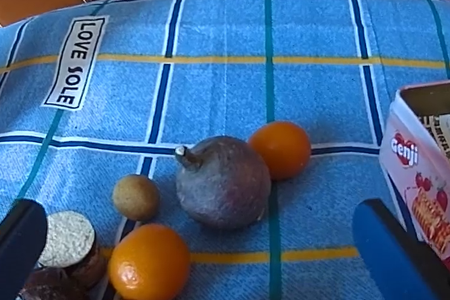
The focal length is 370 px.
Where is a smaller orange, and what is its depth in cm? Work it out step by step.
Location: (281, 143)
Opposite edges: (267, 124), (299, 172)
Size in pixels = sqrt((299 - 267)^2 + (172 - 124)^2) = 58 px
Real size: about 3.3 cm
Distance = focal length * real size / size in pixels = 370 * 3.3 / 58 = 21.1 cm
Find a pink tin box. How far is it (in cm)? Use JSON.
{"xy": [449, 213], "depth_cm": 13.8}
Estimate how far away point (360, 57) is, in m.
0.268
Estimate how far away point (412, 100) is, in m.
0.206
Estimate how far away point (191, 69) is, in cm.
27.9
